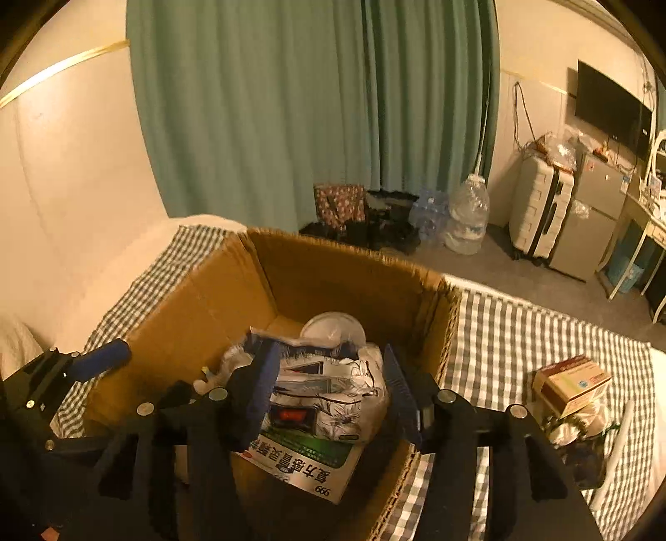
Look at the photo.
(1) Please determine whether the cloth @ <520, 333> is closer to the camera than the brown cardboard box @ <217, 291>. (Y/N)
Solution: N
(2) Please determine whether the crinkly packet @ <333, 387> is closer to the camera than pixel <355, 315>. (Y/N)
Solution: Y
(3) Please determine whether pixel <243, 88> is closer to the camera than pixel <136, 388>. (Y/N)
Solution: N
